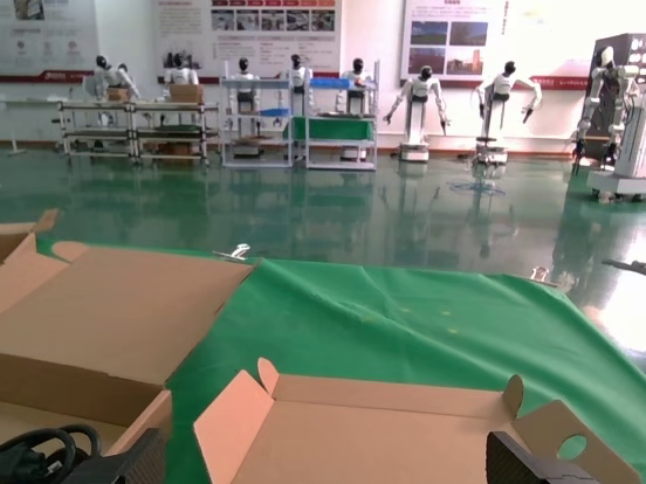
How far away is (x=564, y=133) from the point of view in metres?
5.34

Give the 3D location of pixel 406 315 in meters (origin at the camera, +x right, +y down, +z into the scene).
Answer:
(0.124, 0.109, 0.682)

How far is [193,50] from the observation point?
5.51 meters

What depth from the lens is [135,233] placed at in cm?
299.7

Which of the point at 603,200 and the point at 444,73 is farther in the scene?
the point at 444,73

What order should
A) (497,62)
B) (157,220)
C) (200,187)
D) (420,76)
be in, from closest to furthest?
(157,220), (200,187), (420,76), (497,62)

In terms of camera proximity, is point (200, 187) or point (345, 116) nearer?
point (200, 187)

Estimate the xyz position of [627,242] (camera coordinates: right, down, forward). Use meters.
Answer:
(2.197, 0.005, 3.330)

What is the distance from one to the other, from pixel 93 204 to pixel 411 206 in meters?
2.61

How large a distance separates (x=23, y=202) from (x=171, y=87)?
2.33 metres

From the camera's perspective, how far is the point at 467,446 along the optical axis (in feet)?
1.29

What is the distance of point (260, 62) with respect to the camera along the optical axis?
17.957ft

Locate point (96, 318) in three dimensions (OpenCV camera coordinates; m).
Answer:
(-0.243, 0.082, 0.482)

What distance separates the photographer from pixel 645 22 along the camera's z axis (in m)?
4.89

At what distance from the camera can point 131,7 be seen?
5.44 m

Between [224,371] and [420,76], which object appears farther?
[420,76]

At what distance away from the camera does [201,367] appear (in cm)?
52.2

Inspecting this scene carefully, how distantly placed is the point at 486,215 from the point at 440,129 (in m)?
1.88

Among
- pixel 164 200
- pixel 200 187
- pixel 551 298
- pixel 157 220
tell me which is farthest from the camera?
pixel 200 187

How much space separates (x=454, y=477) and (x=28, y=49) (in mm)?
6834

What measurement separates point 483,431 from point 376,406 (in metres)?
0.10

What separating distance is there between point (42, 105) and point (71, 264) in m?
6.24

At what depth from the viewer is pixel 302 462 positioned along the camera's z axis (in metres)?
0.35
